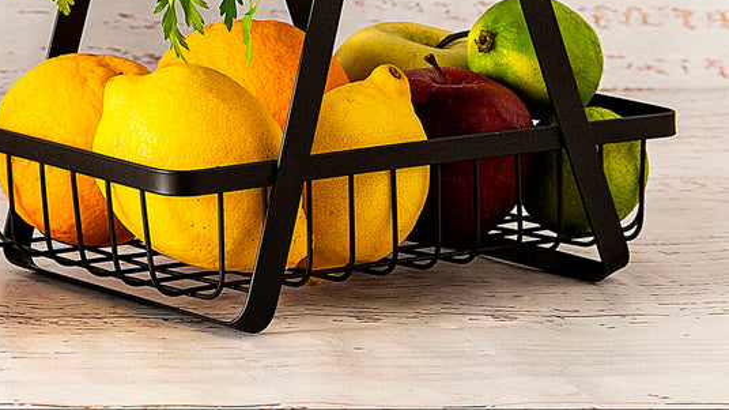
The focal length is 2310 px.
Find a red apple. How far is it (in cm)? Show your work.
Location: (457, 179)
Endpoints: (463, 70), (469, 245)
Apparent size = √((469 − 463)² + (245 − 70)²) = 175 px
Real size ≈ 8.5 cm
Depth = focal length × real size / apparent size = 2310 × 8.5 / 175 = 112.2 cm
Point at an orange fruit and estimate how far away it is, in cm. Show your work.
Location: (68, 124)
Endpoints: (57, 240), (65, 55)
Apparent size = √((65 − 57)² + (240 − 55)²) = 185 px
Real size ≈ 8.9 cm
Depth = focal length × real size / apparent size = 2310 × 8.9 / 185 = 111.1 cm
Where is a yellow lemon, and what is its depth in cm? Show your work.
Location: (192, 142)
Endpoints: (148, 74), (246, 270)
Apparent size = √((246 − 148)² + (270 − 74)²) = 219 px
Real size ≈ 9.9 cm
Depth = focal length × real size / apparent size = 2310 × 9.9 / 219 = 104.4 cm
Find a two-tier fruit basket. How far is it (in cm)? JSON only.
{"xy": [323, 14], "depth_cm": 103.6}
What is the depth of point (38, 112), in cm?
110.4
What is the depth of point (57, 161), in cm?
107.2
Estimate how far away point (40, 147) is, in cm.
108.0
